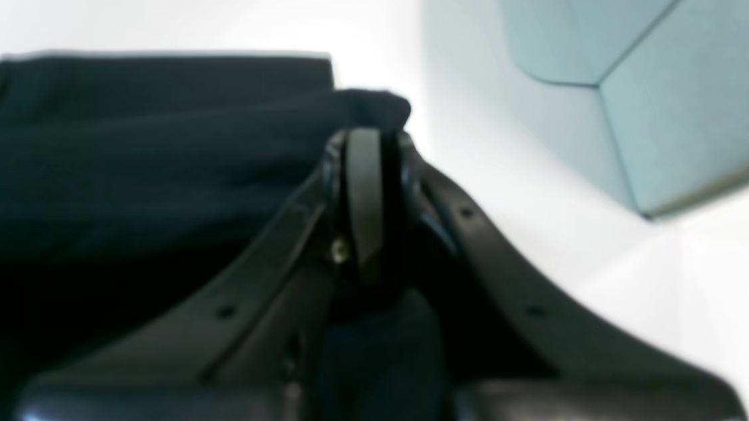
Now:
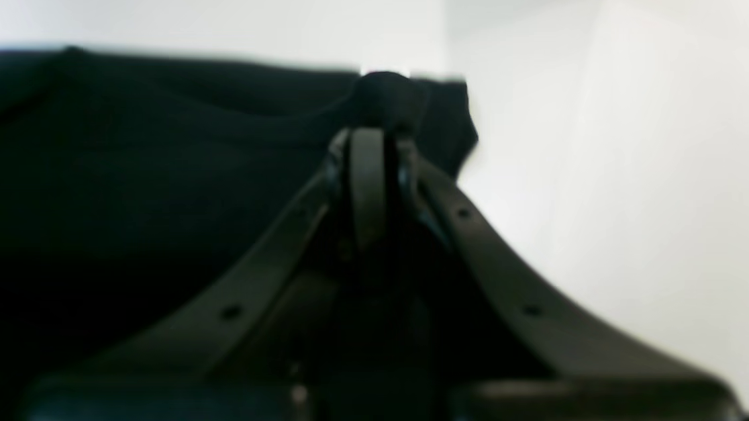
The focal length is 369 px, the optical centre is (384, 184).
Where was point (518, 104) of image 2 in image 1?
out of view
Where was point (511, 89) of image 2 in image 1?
out of view
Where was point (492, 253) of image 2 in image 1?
on the gripper
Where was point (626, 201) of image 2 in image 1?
out of view
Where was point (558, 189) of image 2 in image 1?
out of view
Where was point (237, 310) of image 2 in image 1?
on the gripper
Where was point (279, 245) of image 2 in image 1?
on the gripper
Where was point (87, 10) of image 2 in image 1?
out of view
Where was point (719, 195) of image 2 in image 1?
out of view
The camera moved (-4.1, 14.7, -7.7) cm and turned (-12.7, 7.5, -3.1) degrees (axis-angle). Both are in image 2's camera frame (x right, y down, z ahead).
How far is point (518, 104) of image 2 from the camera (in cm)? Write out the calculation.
In image 1: out of view, so can't triangulate
Depth by eye ≈ 26.8 cm
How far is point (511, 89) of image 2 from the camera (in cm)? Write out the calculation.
In image 1: out of view, so can't triangulate
Depth by eye ≈ 27.0 cm
